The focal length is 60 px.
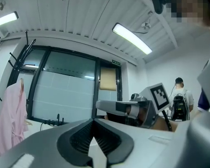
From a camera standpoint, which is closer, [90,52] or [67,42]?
[67,42]

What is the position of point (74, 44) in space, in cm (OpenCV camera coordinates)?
(-82.5, -114.3, 149.2)

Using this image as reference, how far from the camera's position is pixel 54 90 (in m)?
1.225

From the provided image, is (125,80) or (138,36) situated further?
(125,80)

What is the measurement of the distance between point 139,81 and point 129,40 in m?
1.525

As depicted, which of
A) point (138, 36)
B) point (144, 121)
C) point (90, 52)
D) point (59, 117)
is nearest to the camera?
point (144, 121)

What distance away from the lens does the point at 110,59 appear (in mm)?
2190

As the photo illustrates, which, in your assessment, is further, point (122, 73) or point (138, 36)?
point (122, 73)

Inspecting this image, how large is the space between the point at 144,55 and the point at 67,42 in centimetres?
261.2

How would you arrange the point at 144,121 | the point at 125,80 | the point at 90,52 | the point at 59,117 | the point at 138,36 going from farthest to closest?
the point at 125,80 > the point at 90,52 > the point at 138,36 > the point at 59,117 > the point at 144,121

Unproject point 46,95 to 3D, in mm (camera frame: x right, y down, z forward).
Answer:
(-1382, 250, 1087)

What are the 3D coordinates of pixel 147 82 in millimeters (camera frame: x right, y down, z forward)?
(1547, -78, 2109)

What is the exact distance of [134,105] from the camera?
135 mm

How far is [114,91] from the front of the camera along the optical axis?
211.7cm

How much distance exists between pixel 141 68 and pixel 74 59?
7.925 ft

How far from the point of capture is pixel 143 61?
2318 millimetres

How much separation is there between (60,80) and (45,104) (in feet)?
2.327

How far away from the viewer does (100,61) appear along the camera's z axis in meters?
2.051

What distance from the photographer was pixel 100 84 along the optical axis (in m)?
1.945

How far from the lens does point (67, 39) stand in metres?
1.324

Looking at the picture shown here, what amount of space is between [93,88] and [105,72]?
29.11 inches

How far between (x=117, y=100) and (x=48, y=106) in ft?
6.678

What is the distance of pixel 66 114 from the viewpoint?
122.6 centimetres
